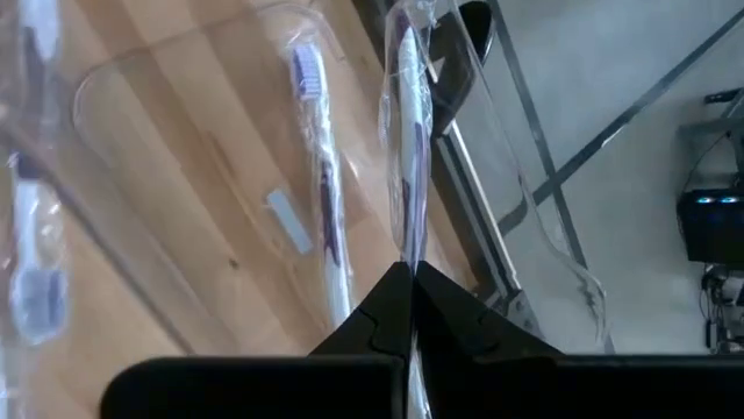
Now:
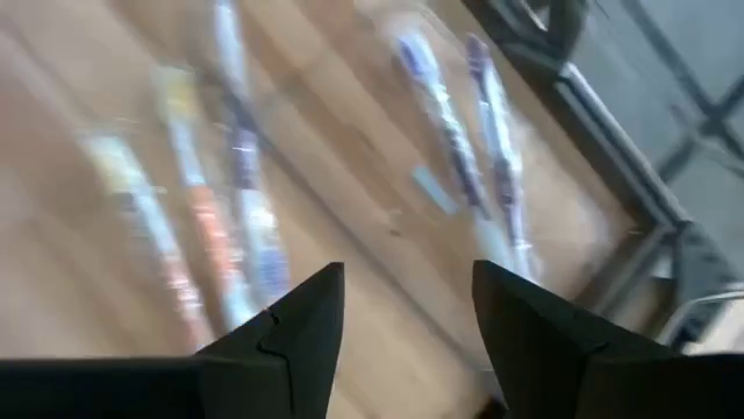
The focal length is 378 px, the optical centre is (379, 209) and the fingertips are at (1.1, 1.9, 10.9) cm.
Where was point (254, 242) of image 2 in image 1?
[23, 255]
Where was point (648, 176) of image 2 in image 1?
[497, 246]
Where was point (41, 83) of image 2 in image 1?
out of view
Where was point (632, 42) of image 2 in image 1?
[508, 111]
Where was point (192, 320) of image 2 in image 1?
out of view
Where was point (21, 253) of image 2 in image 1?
out of view
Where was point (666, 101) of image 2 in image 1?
[517, 171]
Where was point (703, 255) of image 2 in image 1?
[524, 320]
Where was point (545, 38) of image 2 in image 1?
[436, 89]
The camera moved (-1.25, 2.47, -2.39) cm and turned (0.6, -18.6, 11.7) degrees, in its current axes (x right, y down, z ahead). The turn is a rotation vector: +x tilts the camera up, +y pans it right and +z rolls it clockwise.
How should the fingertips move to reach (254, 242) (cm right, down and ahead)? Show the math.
In image 1: (23, 255)
Lens distortion: small
Without the rotation = (23, 255) rotated by (-0.6, 18.6, -11.7) degrees = (217, 296)
Disparity in y = 296 - 242 = 54 px
Pixels from centre = 296 - 209 = 87 px
Depth = (focal length * move down - pixels from centre * move ahead) / disparity = (378 * 2.47 - 87 * (-2.39)) / 54 = (933.66 - (-207.93)) / 54 = 1141.59 / 54 = 21.1 cm
Right of the camera = (x - centre x) * depth / focal length = (254 - 379) * 21.1 / 378 = -7.0 cm
Down from the camera = (y - centre y) * depth / focal length = (242 - 209) * 21.1 / 378 = 1.8 cm
Offset = (right, down, depth) - fingertips = (-7.0, 1.8, 21.1) - (1.1, 1.9, 10.9) = (-8.1, -0.1, 10.2) cm
Would the fingertips close on that exact spot? no
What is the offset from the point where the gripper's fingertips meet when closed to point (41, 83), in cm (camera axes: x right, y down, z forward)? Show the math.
In image 1: out of view, so can't triangulate
Estimated depth ~ 19.6 cm
Right of the camera ~ -17.8 cm
Down from the camera ~ -6.6 cm
Offset = (right, down, depth) - fingertips = (-17.8, -6.6, 19.6) - (1.1, 1.9, 10.9) = (-18.9, -8.5, 8.7) cm
Would the fingertips close on that exact spot? no
